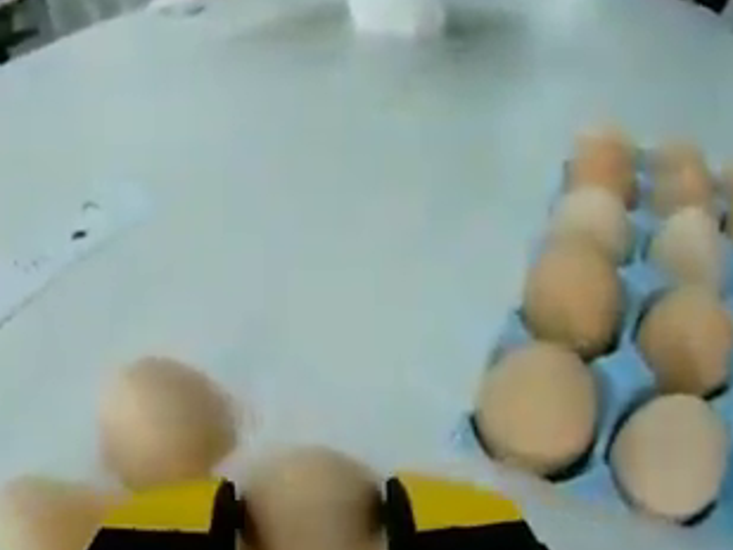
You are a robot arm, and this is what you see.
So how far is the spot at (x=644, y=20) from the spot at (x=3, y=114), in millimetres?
1082

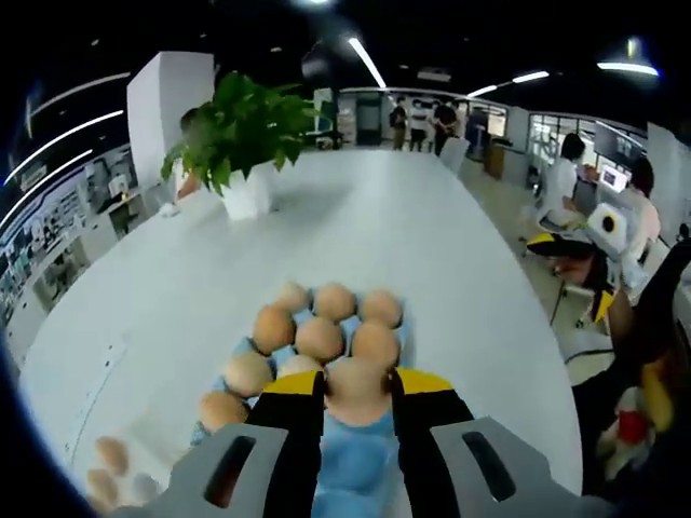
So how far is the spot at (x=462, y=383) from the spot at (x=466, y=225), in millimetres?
370

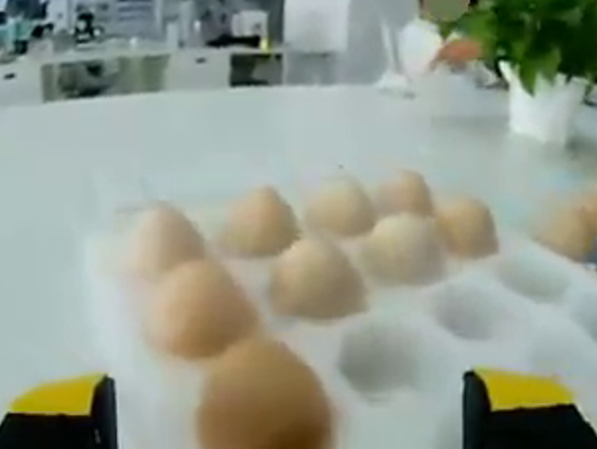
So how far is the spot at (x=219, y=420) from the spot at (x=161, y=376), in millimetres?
32

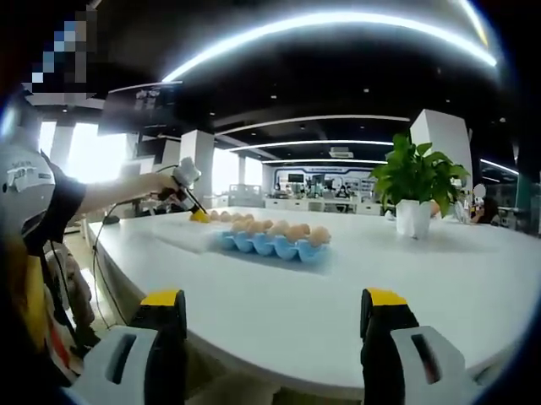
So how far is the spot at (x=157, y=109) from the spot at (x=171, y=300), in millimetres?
1169

